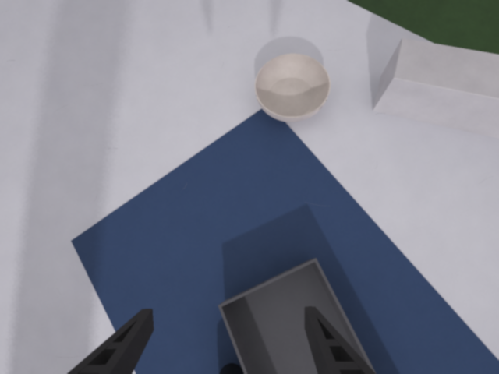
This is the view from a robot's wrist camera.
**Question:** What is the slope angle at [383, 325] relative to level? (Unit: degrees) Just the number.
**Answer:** 0

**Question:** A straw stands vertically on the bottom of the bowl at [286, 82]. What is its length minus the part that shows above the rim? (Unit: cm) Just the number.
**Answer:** 2.5

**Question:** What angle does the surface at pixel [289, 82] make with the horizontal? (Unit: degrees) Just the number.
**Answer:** 0

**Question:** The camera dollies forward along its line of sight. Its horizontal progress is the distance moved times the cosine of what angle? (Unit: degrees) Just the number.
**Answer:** 73

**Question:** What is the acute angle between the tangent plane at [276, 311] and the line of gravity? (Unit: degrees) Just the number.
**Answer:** 90

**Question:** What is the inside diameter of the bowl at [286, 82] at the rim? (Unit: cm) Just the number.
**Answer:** 8.6

